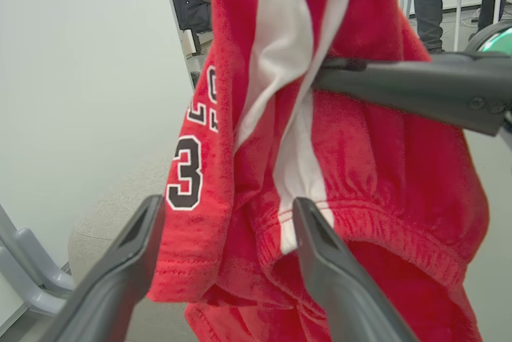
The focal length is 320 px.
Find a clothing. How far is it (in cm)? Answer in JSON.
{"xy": [283, 141], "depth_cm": 12.6}
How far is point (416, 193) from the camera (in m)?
0.13
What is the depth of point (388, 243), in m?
0.12
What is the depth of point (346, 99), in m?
0.12
